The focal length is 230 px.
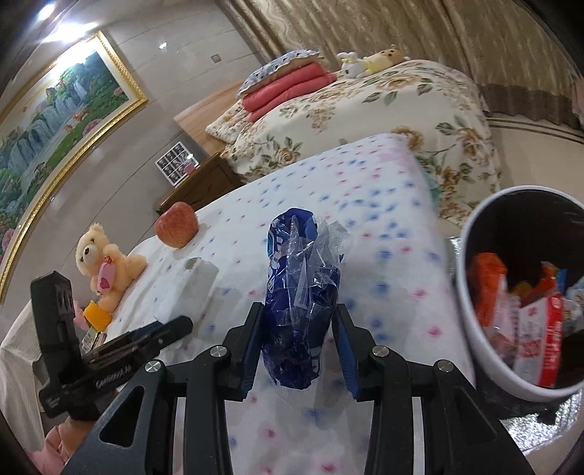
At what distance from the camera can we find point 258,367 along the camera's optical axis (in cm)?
14.9

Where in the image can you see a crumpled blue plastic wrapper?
(299, 292)

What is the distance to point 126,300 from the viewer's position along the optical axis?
417 millimetres

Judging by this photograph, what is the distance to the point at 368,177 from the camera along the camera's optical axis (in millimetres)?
238

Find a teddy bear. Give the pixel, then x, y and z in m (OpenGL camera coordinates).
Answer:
[106,263], at (-0.468, -0.032, -0.404)

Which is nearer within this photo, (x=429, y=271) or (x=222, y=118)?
(x=429, y=271)

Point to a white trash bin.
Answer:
(485,350)

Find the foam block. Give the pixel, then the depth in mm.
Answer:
(199, 285), 201 mm

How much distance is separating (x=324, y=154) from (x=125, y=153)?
1.608m

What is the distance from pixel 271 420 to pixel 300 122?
1.032 m

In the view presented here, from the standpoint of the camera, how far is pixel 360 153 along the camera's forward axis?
29.1 centimetres

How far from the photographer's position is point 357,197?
0.225 m

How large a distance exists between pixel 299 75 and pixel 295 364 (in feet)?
4.581

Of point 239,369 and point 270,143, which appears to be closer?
point 239,369

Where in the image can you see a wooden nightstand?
(197,182)

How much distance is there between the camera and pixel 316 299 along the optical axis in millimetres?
107

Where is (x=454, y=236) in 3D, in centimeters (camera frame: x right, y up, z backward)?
(55.5, 5.1, -64.5)

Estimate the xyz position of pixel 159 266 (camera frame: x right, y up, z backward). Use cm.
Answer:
(-29.4, -3.4, -41.8)

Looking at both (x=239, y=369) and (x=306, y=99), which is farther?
(x=306, y=99)

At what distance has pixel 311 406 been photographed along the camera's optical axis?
0.368ft

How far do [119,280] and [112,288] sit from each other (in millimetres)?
32

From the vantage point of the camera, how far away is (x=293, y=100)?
3.423 feet
